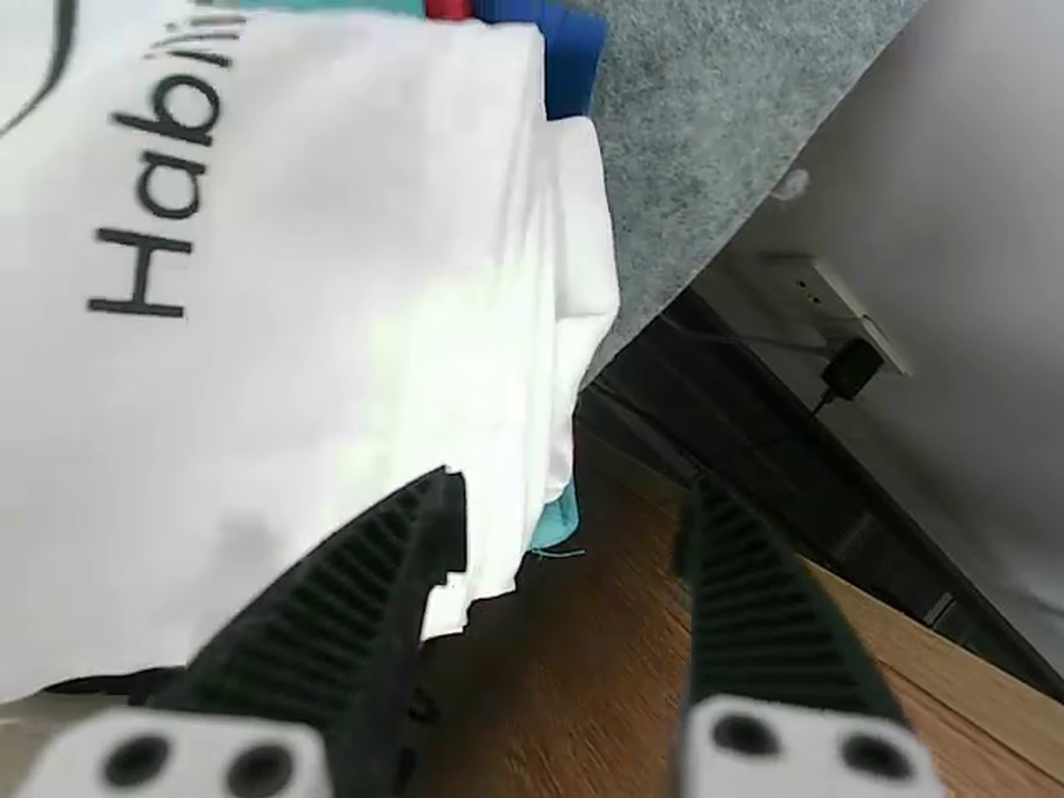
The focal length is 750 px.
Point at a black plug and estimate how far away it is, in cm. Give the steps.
Position in the image: (850, 368)
Endpoints: (827, 366), (858, 393)
Size in pixels = sqrt((858 - 827)**2 + (393 - 366)**2) = 41 px
Real size ~ 4.5 cm
Distance = focal length * real size / size in pixels = 750 * 4.5 / 41 = 82.3 cm
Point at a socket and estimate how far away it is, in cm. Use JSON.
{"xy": [825, 298], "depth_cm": 83.3}
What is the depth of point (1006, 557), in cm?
104.2
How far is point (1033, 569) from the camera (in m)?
1.018
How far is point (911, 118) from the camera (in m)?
0.567
